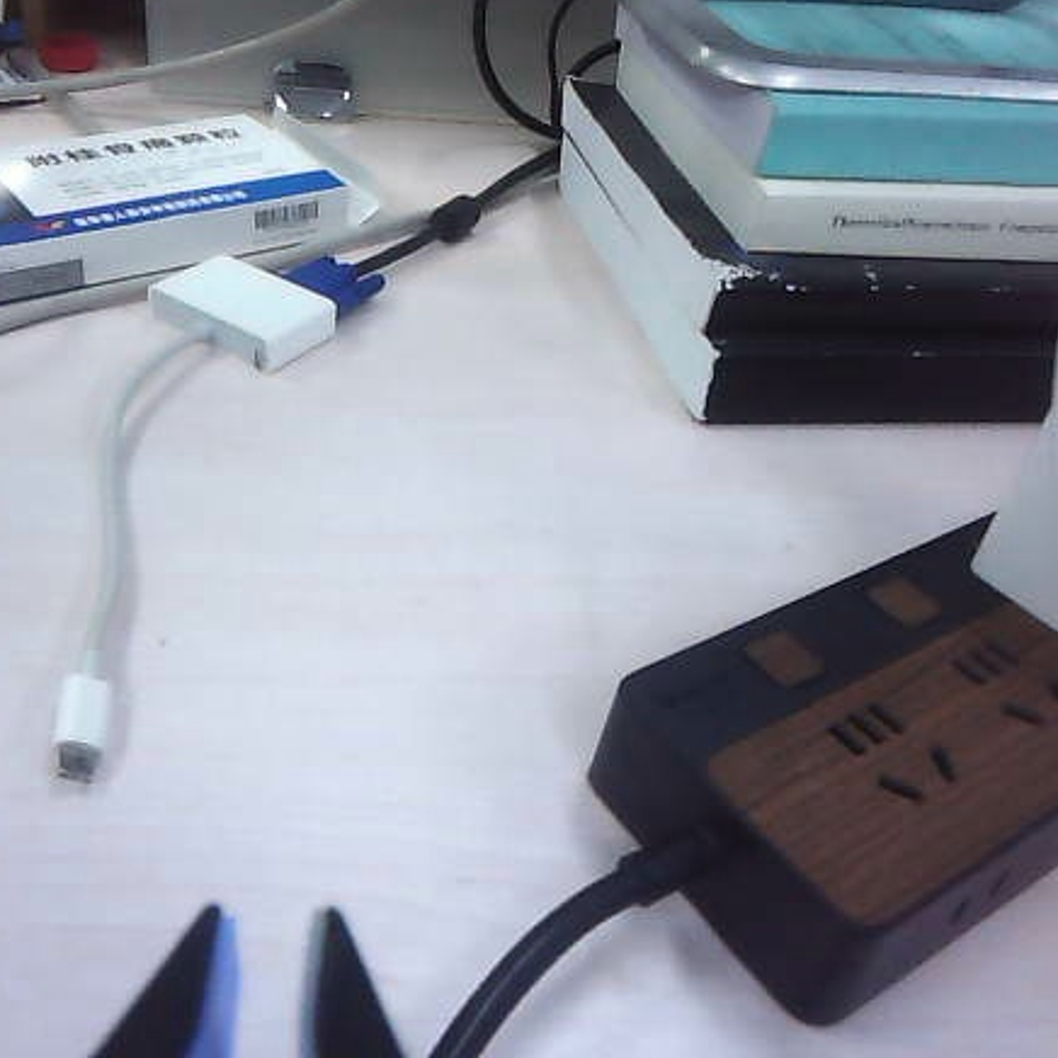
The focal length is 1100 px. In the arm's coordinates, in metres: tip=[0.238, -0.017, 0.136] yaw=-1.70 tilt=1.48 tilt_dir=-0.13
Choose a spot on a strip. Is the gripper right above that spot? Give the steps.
Strip: at (845, 804)
Spot straight below the gripper: below the picture
Error right in the picture: about 0.103 m
Error up in the picture: about 0.088 m
Picture right, in the arm's axes = (cos(yaw), sin(yaw)) = (cos(-1.70), sin(-1.70)) = (-0.129, -0.992)
Picture up, in the arm's axes = (-sin(yaw), cos(yaw)) = (0.992, -0.129)
Move = error right * picture right + error up * picture up = 0.103 * (-0.129, -0.992) + 0.088 * (0.992, -0.129) = (0.074, -0.114) m
Target = tip + move = (0.238, -0.017) + (0.074, -0.114) = (0.312, -0.131) m
Length of the move = sqrt(0.074^2 + (-0.114)^2) = 0.136 m
Lined up (within 0.02 m)? 0.136 >= 0.02, so no
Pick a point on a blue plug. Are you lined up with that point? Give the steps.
Blue plug: at (340, 285)
Spot straight below the gripper: below the picture
Error right in the picture: about -0.007 m
Error up in the picture: about 0.338 m
Picture right, in the arm's axes = (cos(yaw), sin(yaw)) = (cos(-1.70), sin(-1.70)) = (-0.129, -0.992)
Picture up, in the arm's axes = (-sin(yaw), cos(yaw)) = (0.992, -0.129)
Move = error right * picture right + error up * picture up = -0.007 * (-0.129, -0.992) + 0.338 * (0.992, -0.129) = (0.336, -0.037) m
Target = tip + move = (0.238, -0.017) + (0.336, -0.037) = (0.574, -0.054) m
Length of the move = sqrt(0.336^2 + (-0.037)^2) = 0.338 m
Lined up (within 0.02 m)? 0.338 >= 0.02, so no
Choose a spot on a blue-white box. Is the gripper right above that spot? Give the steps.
Blue-white box: at (105, 195)
Spot straight below the gripper: below the picture
Error right in the picture: about -0.105 m
Error up in the picture: about 0.384 m
Picture right, in the arm's axes = (cos(yaw), sin(yaw)) = (cos(-1.70), sin(-1.70)) = (-0.129, -0.992)
Picture up, in the arm's axes = (-sin(yaw), cos(yaw)) = (0.992, -0.129)
Move = error right * picture right + error up * picture up = -0.105 * (-0.129, -0.992) + 0.384 * (0.992, -0.129) = (0.394, 0.055) m
Target = tip + move = (0.238, -0.017) + (0.394, 0.055) = (0.632, 0.038) m
Length of the move = sqrt(0.394^2 + 0.055^2) = 0.398 m
Lined up (within 0.02 m)? 0.398 >= 0.02, so no
